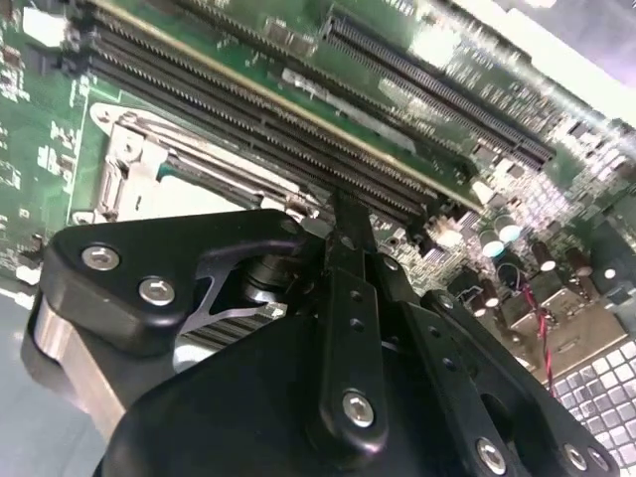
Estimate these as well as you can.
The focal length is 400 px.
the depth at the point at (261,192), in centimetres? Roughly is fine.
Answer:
16 centimeters
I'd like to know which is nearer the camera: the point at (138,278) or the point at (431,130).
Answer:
the point at (138,278)
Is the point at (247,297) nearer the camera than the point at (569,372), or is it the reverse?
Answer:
the point at (247,297)
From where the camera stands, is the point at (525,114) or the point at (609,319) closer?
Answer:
the point at (525,114)
